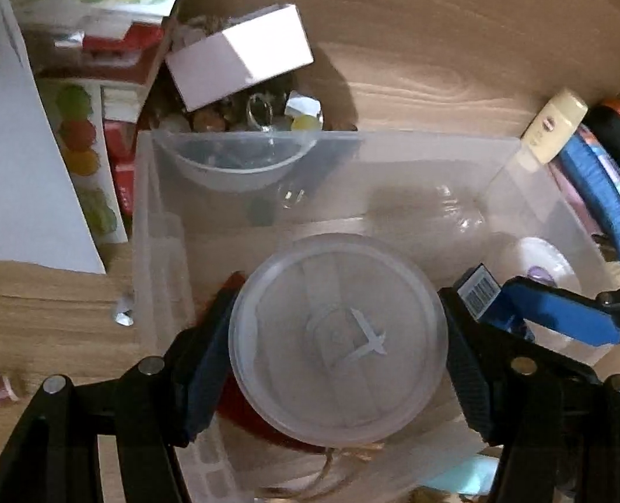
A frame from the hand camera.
**Compute the norm of the vector from point <410, 322> to point <231, 73>. Measure in inches. Use a full sentence.**
The real-world distance between point <410, 322> and point <231, 73> is approximately 5.6 inches.

**Point <275, 472> or point <367, 162>, which one's closer? Use a full sentence.**
Of point <367, 162> and point <275, 472>, the shallower in depth is point <275, 472>.

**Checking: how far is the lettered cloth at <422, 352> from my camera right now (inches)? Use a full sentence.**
This image doesn't seem to have a lettered cloth in it.

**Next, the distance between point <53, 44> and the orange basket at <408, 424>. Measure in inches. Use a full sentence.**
No orange basket in view, so I can't say.

**Which sits closer to the camera, the round translucent lid at <339, 346> or point <312, 484>, in this frame? Use a full sentence.**
Between the round translucent lid at <339, 346> and point <312, 484>, the lens is nearest to the round translucent lid at <339, 346>.

